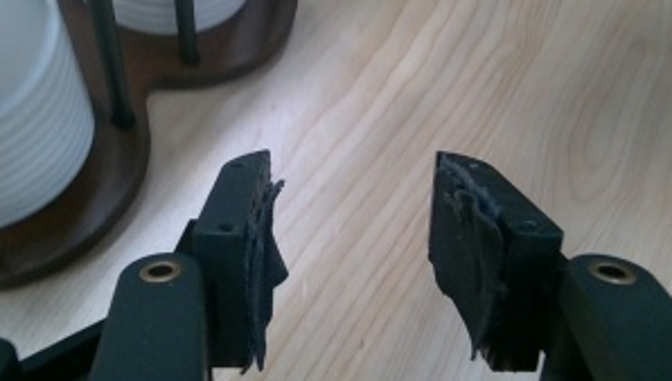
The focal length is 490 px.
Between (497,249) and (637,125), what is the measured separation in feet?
0.72

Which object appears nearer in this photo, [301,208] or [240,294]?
[240,294]

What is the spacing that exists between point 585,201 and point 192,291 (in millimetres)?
202

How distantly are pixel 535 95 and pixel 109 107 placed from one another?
0.19 metres

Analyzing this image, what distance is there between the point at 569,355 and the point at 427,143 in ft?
0.50

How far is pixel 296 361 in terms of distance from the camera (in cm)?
16.2

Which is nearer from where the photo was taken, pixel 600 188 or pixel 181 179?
pixel 181 179

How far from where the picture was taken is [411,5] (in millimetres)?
252

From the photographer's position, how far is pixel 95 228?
0.511 feet

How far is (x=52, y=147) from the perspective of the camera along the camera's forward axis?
0.14 metres

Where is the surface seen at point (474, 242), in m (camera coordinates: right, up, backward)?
(0.023, -0.009, -0.082)

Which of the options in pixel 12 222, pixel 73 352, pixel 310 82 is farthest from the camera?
pixel 310 82

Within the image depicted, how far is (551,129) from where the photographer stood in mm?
236

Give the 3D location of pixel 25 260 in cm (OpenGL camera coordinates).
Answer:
(-9.6, -2.2, -14.5)

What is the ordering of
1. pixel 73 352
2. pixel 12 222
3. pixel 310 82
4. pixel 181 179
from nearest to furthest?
1. pixel 73 352
2. pixel 12 222
3. pixel 181 179
4. pixel 310 82

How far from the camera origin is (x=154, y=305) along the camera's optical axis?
0.06 meters

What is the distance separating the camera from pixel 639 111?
0.26 m

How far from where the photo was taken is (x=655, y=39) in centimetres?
28.5

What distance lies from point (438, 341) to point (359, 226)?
50 millimetres

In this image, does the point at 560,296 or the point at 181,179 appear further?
the point at 181,179

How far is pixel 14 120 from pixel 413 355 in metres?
0.14

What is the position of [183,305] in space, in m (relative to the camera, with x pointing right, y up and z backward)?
(-0.020, -0.015, -0.064)

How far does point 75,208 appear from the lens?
0.512 ft
